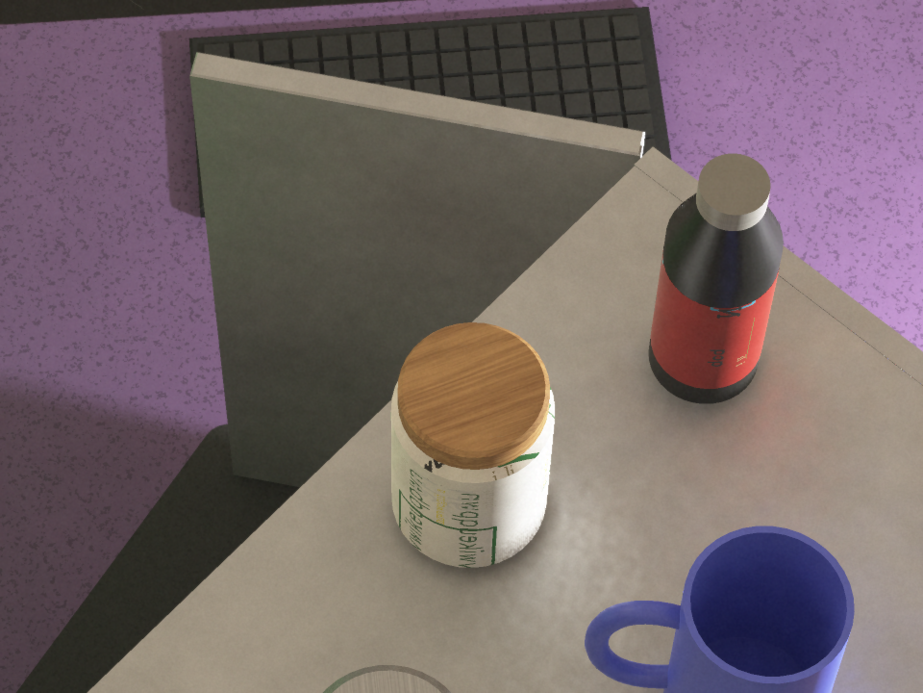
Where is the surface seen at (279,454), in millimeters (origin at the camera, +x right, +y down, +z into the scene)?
(-108, 64, 1831)

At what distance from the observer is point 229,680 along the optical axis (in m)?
1.336

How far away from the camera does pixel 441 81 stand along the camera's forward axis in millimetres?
1992

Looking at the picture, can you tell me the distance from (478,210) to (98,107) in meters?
0.523

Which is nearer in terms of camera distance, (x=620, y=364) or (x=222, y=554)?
(x=620, y=364)

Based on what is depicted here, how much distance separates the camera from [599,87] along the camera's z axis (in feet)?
6.525

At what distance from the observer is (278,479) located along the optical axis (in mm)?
1862

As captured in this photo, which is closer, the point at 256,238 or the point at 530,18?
the point at 256,238

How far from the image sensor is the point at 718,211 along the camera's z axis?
1.278 metres

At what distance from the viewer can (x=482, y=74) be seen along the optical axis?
6.547ft

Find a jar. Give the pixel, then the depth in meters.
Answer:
[471,445], 1.268 meters

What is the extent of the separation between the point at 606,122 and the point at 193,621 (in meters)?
0.711

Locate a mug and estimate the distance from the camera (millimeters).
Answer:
(744,620), 1329 millimeters

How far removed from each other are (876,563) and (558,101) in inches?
26.63

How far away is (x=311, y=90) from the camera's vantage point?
4.857 ft

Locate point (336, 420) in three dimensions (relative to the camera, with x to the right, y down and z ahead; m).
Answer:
(-0.072, 0.042, 1.776)

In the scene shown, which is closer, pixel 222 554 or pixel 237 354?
pixel 237 354

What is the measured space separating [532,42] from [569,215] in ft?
1.624

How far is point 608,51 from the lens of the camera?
6.568 ft
